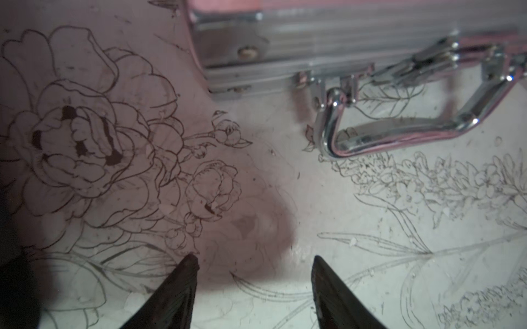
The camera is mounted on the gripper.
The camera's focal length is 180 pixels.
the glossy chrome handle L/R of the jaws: right
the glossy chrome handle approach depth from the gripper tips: 0.039 meters
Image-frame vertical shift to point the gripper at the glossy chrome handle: up
